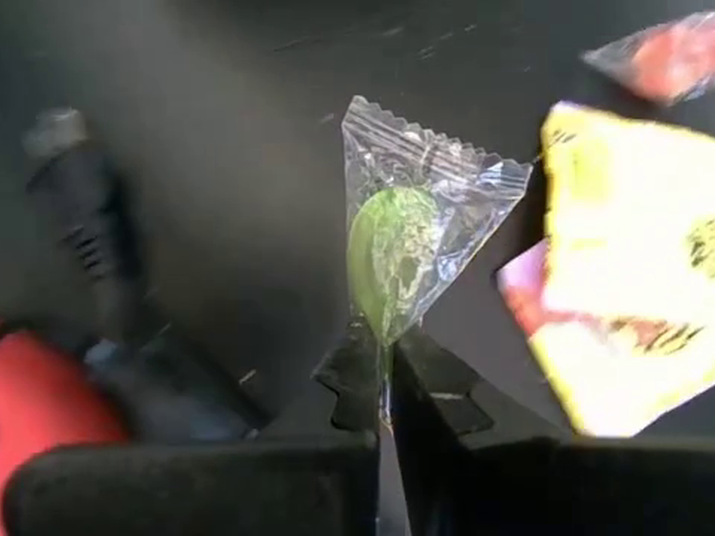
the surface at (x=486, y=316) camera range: 18cm
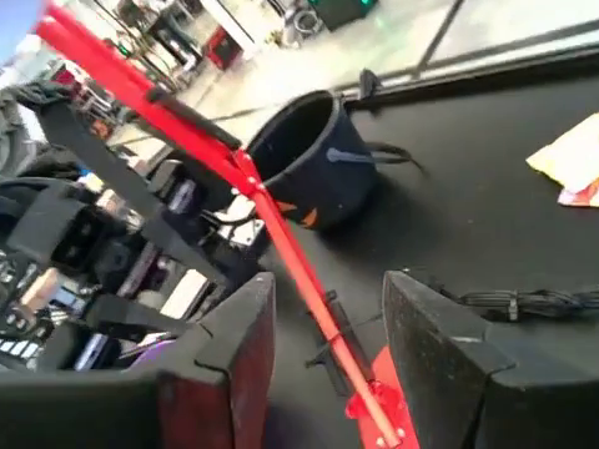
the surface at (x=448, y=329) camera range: 7cm
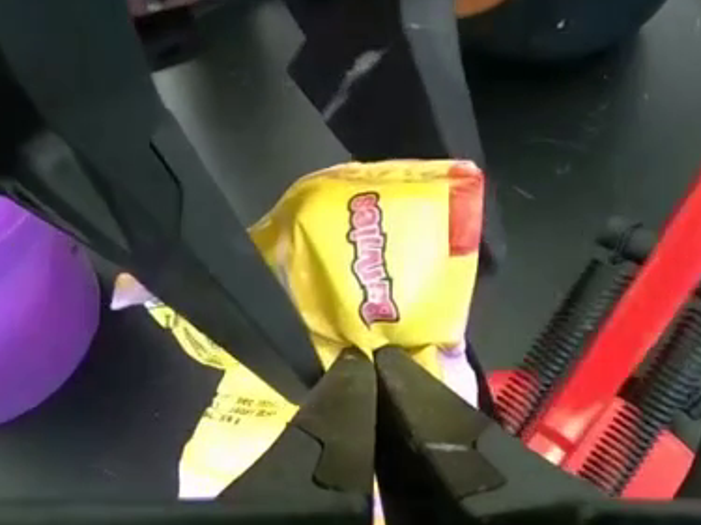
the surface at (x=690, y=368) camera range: 13cm
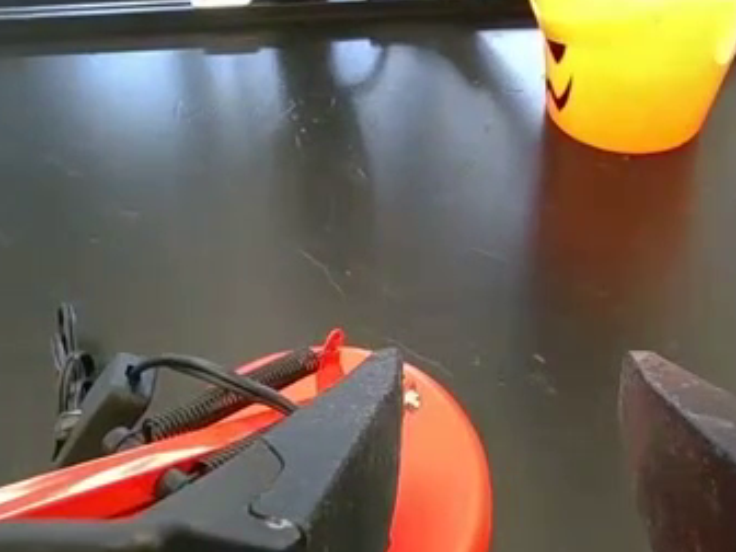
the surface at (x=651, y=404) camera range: 9cm
